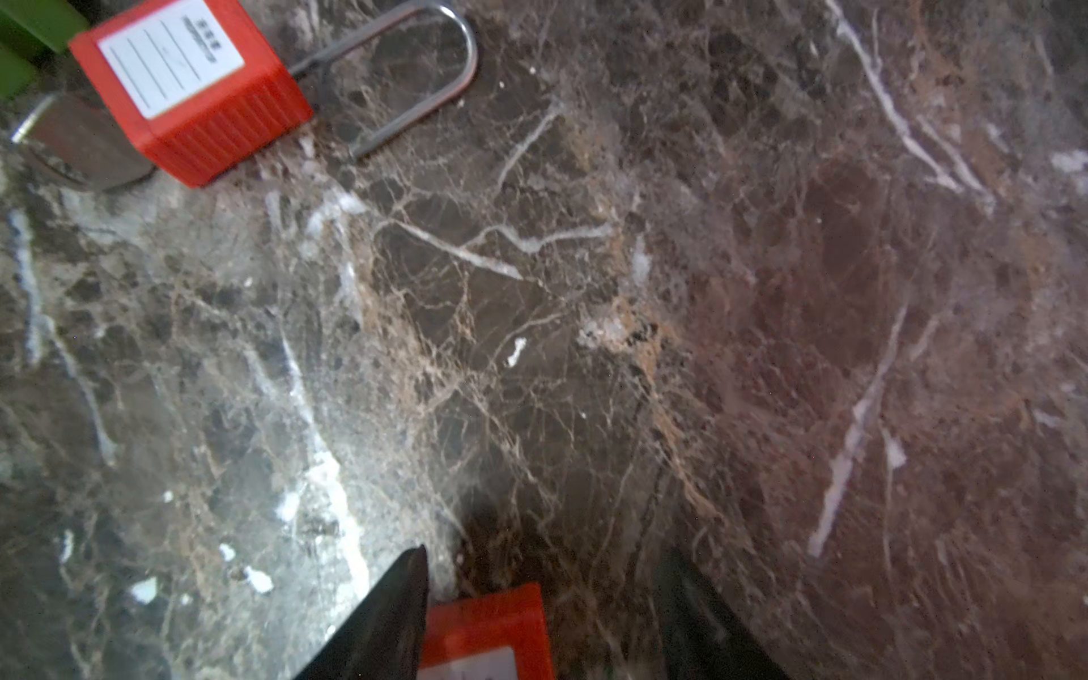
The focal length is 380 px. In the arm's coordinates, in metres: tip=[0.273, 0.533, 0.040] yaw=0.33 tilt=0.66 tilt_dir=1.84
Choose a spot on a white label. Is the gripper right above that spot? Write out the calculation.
White label: pixel (171, 52)
Spot straight below the gripper: (531, 544)
Gap right in the image ~ -0.103 m
Gap up in the image ~ 0.129 m
Image right, in the arm's axes = (cos(yaw), sin(yaw)) = (cos(0.33), sin(0.33)) = (0.946, 0.324)
Image up, in the arm's axes = (-sin(yaw), cos(yaw)) = (-0.324, 0.946)
Move = gap right * image right + gap up * image up = -0.103 * (0.946, 0.324) + 0.129 * (-0.324, 0.946) = (-0.139, 0.089) m
New position = tip + move = (0.273, 0.533) + (-0.139, 0.089) = (0.134, 0.622) m
Distance to move = sqrt((-0.139)**2 + 0.089**2) = 0.165 m
Lined up (within 0.02 m)? 0.165 >= 0.02, so no
